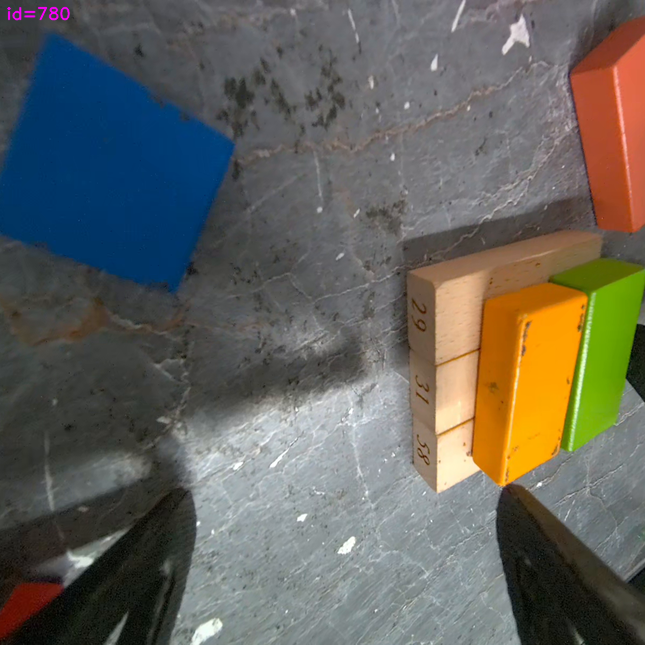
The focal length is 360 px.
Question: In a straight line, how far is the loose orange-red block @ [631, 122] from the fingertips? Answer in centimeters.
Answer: About 14.2 cm.

